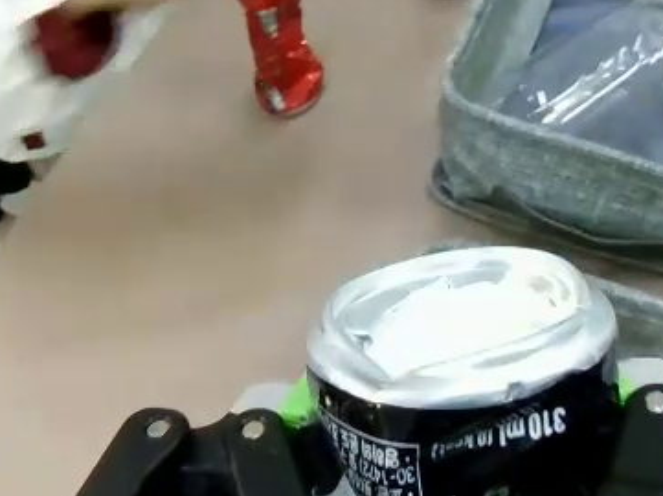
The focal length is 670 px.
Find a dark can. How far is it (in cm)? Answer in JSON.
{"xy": [465, 368], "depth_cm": 9.8}
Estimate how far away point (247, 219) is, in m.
0.49
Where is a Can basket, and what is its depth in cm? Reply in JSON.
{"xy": [516, 175], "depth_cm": 38.5}
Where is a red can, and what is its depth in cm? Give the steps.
Position in the image: (289, 70)
Edge pixels: (250, 45), (304, 35)
Apparent span = √((304 − 250)² + (45 − 35)²) = 55 px
Physical span ≈ 4.3 cm
Distance = focal length × physical span / apparent span = 670 × 4.3 / 55 = 52.4 cm
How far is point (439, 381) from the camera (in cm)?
9.6
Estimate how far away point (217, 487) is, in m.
0.10
